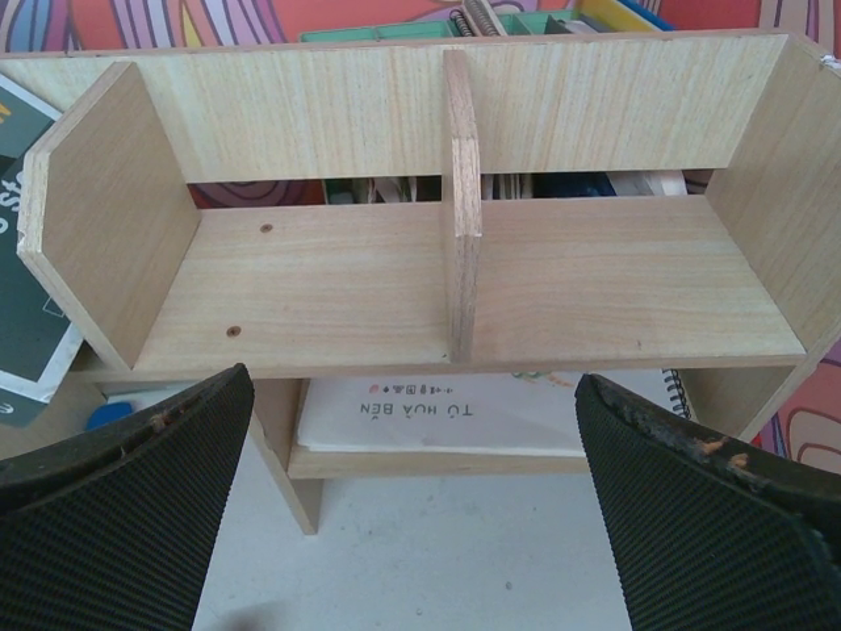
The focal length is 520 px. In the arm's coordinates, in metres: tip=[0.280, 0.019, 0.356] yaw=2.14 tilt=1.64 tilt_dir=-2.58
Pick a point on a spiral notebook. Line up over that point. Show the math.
Spiral notebook: at (521, 413)
Spot straight below the gripper: (425, 525)
Offset right in the image ≈ 0.067 m
Offset up in the image ≈ 0.126 m
Image right, in the arm's axes = (cos(yaw), sin(yaw)) = (cos(2.14), sin(2.14)) = (-0.539, 0.842)
Image up, in the arm's axes = (-sin(yaw), cos(yaw)) = (-0.842, -0.539)
Move = offset right × image right + offset up × image up = 0.067 × (-0.539, 0.842) + 0.126 × (-0.842, -0.539) = (-0.142, -0.012) m
Goal = tip + move = (0.280, 0.019) + (-0.142, -0.012) = (0.138, 0.007) m
Length of the move = √((-0.142)² + (-0.012)²) = 0.143 m
Already lined up (within 0.02 m)? 0.143 ≥ 0.02, so no
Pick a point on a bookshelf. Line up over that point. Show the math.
Bookshelf: at (714, 285)
Spot straight below the gripper: (425, 525)
Offset right in the image ≈ 0.174 m
Offset up in the image ≈ 0.140 m
Image right, in the arm's axes = (cos(yaw), sin(yaw)) = (cos(2.14), sin(2.14)) = (-0.539, 0.842)
Image up, in the arm's axes = (-sin(yaw), cos(yaw)) = (-0.842, -0.539)
Move = offset right × image right + offset up × image up = 0.174 × (-0.539, 0.842) + 0.140 × (-0.842, -0.539) = (-0.212, 0.071) m
Goal = tip + move = (0.280, 0.019) + (-0.212, 0.071) = (0.068, 0.090) m
Length of the move = √((-0.212)² + 0.071²) = 0.224 m
Already lined up (within 0.02 m)? 0.224 ≥ 0.02, so no
